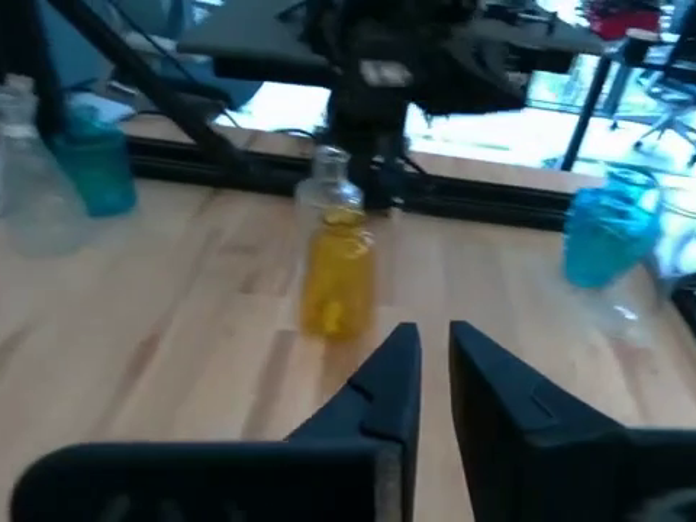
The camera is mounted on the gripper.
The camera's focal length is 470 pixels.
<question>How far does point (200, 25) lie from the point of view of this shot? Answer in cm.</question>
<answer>about 94.7 cm</answer>
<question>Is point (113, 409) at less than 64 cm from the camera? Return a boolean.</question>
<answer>true</answer>
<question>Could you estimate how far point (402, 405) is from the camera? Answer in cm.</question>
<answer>about 6.6 cm</answer>
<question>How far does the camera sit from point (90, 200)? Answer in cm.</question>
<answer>about 51.6 cm</answer>
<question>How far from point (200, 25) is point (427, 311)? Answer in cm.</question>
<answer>about 80.0 cm</answer>
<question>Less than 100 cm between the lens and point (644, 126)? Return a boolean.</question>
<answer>false</answer>
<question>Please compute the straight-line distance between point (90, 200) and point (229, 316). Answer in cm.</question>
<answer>about 21.8 cm</answer>
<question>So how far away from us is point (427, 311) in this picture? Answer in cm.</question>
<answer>about 44.8 cm</answer>
